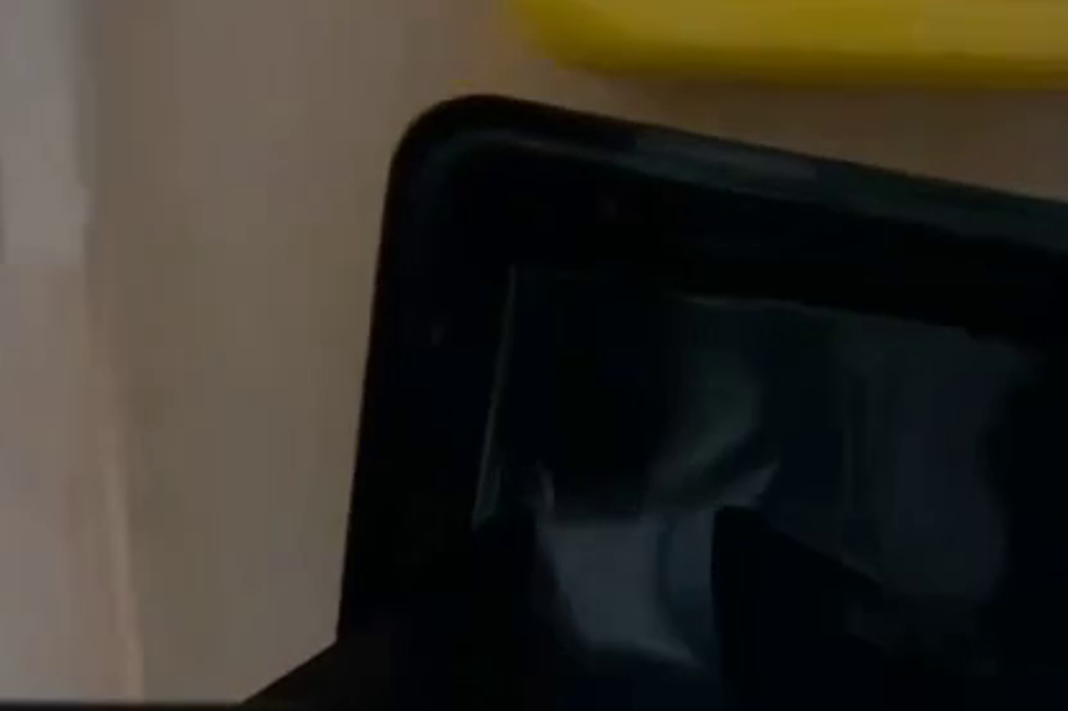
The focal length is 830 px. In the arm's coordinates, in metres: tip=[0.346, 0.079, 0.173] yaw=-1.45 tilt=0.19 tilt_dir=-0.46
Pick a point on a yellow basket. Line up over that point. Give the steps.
Yellow basket: at (797, 8)
Spot straight below the gripper: (536, 359)
Error right in the picture ≈ 0.006 m
Error up in the picture ≈ 0.058 m
Picture right, in the arm's axes = (cos(yaw), sin(yaw)) = (cos(-1.45), sin(-1.45)) = (0.121, -0.993)
Picture up, in the arm's axes = (-sin(yaw), cos(yaw)) = (0.993, 0.121)
Move = error right × picture right + error up × picture up = 0.006 × (0.121, -0.993) + 0.058 × (0.993, 0.121) = (0.058, 0.001) m
Goal = tip + move = (0.346, 0.079) + (0.058, 0.001) = (0.404, 0.080) m
Distance to move = √(0.058² + 0.001²) = 0.058 m
Lined up before the move (within 0.02 m)? 0.058 ≥ 0.02, so no
